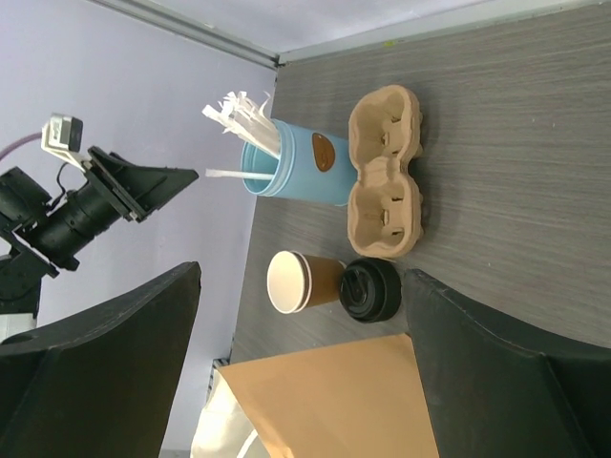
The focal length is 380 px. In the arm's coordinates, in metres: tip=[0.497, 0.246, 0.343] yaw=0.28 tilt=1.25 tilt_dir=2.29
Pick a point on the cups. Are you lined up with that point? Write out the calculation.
Cups: at (307, 281)
Spot straight below the gripper: (572, 284)
Error right in the image ≈ -0.280 m
Error up in the image ≈ 0.004 m
Image right, in the arm's axes = (cos(yaw), sin(yaw)) = (cos(0.28), sin(0.28)) = (0.961, 0.276)
Image up, in the arm's axes = (-sin(yaw), cos(yaw)) = (-0.276, 0.961)
Move = error right × image right + error up × image up = -0.280 × (0.961, 0.276) + 0.004 × (-0.276, 0.961) = (-0.270, -0.073) m
Target = tip + move = (0.497, 0.246) + (-0.270, -0.073) = (0.227, 0.173) m
Distance to move = √((-0.270)² + (-0.073)²) = 0.280 m
Lined up (within 0.02 m)? 0.280 ≥ 0.02, so no
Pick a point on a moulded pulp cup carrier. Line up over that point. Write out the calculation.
Moulded pulp cup carrier: at (387, 172)
Spot straight below the gripper: (572, 284)
Error right in the image ≈ -0.167 m
Error up in the image ≈ 0.136 m
Image right, in the arm's axes = (cos(yaw), sin(yaw)) = (cos(0.28), sin(0.28)) = (0.961, 0.276)
Image up, in the arm's axes = (-sin(yaw), cos(yaw)) = (-0.276, 0.961)
Move = error right × image right + error up × image up = -0.167 × (0.961, 0.276) + 0.136 × (-0.276, 0.961) = (-0.198, 0.085) m
Target = tip + move = (0.497, 0.246) + (-0.198, 0.085) = (0.299, 0.331) m
Distance to move = √((-0.198)² + 0.085²) = 0.215 m
Already lined up (within 0.02 m)? 0.215 ≥ 0.02, so no
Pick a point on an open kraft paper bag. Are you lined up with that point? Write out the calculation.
Open kraft paper bag: at (334, 402)
Spot straight below the gripper: (572, 284)
Error right in the image ≈ -0.131 m
Error up in the image ≈ -0.103 m
Image right, in the arm's axes = (cos(yaw), sin(yaw)) = (cos(0.28), sin(0.28)) = (0.961, 0.276)
Image up, in the arm's axes = (-sin(yaw), cos(yaw)) = (-0.276, 0.961)
Move = error right × image right + error up × image up = -0.131 × (0.961, 0.276) + (-0.103) × (-0.276, 0.961) = (-0.097, -0.135) m
Target = tip + move = (0.497, 0.246) + (-0.097, -0.135) = (0.400, 0.111) m
Distance to move = √((-0.097)² + (-0.135)²) = 0.166 m
Lined up (within 0.02 m)? 0.166 ≥ 0.02, so no
